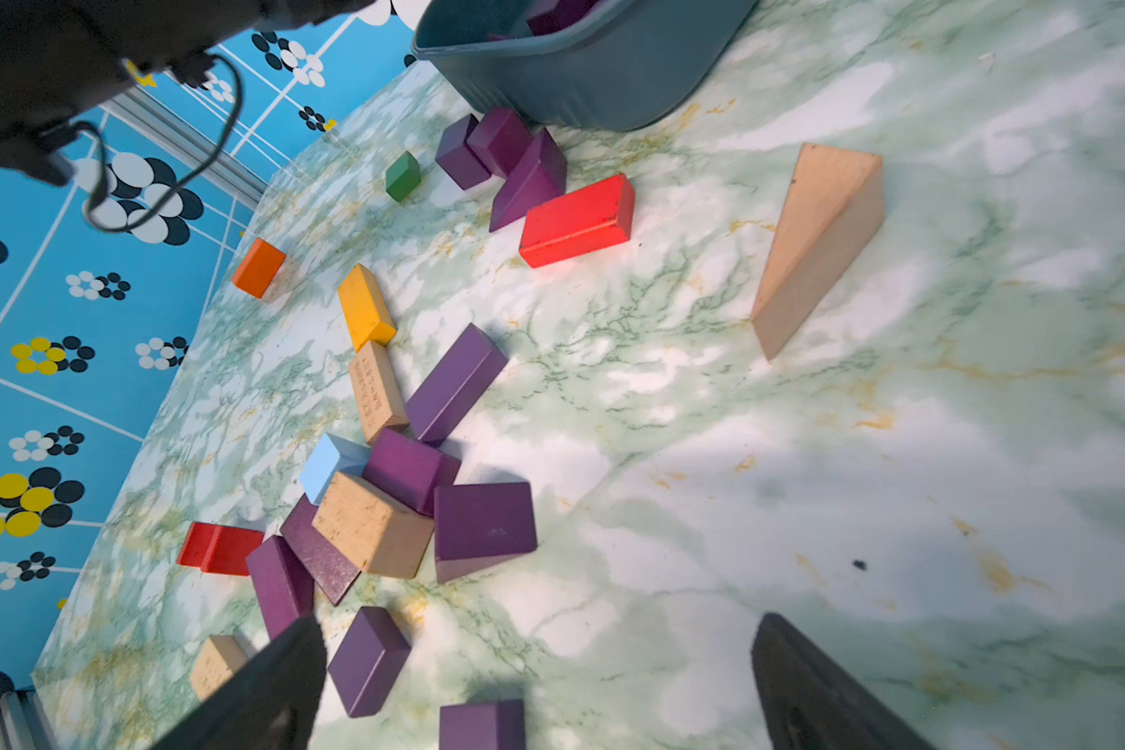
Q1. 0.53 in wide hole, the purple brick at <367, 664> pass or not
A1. No.

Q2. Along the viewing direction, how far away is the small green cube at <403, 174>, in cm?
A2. 37.4 cm.

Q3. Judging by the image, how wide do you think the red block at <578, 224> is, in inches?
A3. 1.3 in.

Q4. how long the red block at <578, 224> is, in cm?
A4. 6.1 cm.

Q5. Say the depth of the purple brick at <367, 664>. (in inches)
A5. 7.5 in.

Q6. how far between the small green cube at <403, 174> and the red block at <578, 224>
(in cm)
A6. 22.1 cm.

